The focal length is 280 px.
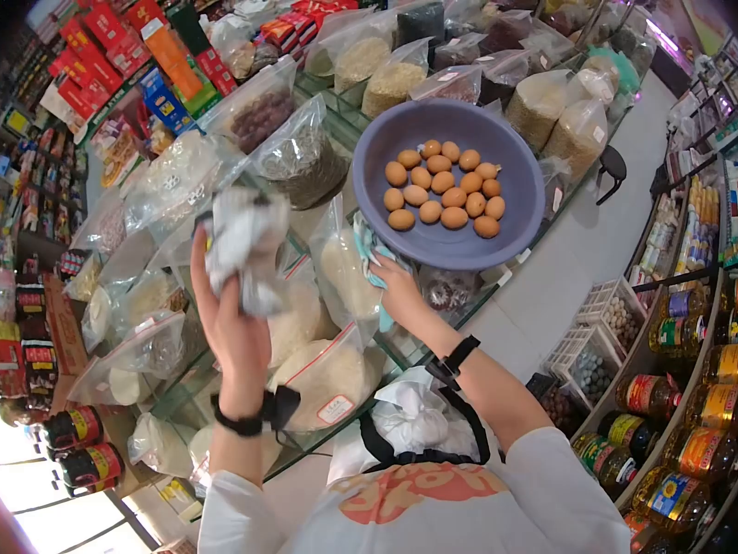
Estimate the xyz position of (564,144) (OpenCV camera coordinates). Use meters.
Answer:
(0.519, -0.352, 0.561)

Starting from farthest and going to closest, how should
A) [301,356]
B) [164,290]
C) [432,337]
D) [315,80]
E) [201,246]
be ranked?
[315,80] → [164,290] → [301,356] → [432,337] → [201,246]

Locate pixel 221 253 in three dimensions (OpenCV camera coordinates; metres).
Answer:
(-0.138, -0.021, 0.240)

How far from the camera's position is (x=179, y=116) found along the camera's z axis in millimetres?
1178

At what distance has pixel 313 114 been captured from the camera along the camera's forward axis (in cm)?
58.9

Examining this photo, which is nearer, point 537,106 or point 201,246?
point 201,246

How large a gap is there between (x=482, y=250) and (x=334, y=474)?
504 millimetres

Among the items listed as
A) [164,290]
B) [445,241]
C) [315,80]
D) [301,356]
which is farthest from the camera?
[315,80]

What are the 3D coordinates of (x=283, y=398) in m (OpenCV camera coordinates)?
(-0.106, 0.150, 0.318)

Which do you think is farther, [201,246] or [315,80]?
[315,80]

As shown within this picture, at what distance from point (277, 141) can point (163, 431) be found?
2.676 ft

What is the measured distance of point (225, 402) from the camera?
256mm

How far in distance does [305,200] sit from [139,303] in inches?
21.57

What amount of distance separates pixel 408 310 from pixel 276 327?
24.5cm

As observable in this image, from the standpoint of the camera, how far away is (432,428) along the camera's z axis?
1.232 ft

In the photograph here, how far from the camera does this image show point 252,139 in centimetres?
62.5

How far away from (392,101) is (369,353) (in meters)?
0.607

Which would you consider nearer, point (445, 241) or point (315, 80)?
point (445, 241)

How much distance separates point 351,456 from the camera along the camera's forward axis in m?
0.423

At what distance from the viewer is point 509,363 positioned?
4.386ft

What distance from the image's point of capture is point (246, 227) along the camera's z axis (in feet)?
0.831

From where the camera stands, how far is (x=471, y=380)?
1.196ft

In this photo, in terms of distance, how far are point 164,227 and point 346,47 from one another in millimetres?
757
